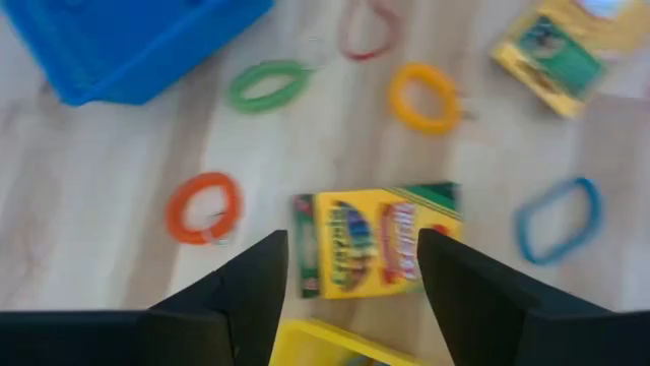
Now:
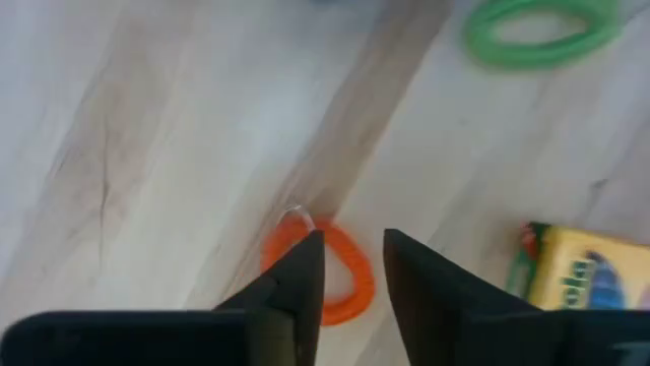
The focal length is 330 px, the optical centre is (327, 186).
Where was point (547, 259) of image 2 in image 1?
[315, 214]
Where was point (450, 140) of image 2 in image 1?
[239, 162]
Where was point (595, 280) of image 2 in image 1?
[348, 218]
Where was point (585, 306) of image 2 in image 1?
[349, 236]
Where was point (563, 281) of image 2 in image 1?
[328, 224]
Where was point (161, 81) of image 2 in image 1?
[55, 179]
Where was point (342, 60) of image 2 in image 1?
[162, 135]
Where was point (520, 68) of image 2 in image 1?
[266, 109]
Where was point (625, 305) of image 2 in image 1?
[370, 229]
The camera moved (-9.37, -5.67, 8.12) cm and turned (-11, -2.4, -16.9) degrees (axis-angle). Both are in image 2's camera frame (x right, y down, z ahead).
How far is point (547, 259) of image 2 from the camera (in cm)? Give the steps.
Match in image 1: (315, 214)
Lens distortion: small
Corrected for the turn = (315, 214) rotated by (11, 2.4, 16.9) degrees = (330, 149)
Parallax in x = 330 - 547 = -217 px
Pixels from centre = 330 - 327 = 3 px
Depth = (focal length · move right - pixels from centre · move ahead) / parallax = (330 · (-9.37) - 3 · 8.12) / (-217) = (-3092.1 - 24.36) / (-217) = -3116.46 / (-217) = 14.4 cm
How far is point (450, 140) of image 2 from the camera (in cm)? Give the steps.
Match in image 1: (239, 162)
Lens distortion: small
Corrected for the turn = (239, 162) rotated by (11, 2.4, 16.9) degrees = (271, 74)
Parallax in x = 271 - 450 = -179 px
Pixels from centre = 271 - 327 = -56 px
Depth = (focal length · move right - pixels from centre · move ahead) / parallax = (330 · (-9.37) - (-56) · 8.12) / (-179) = (-3092.1 - (-454.72)) / (-179) = -2637.38 / (-179) = 14.7 cm
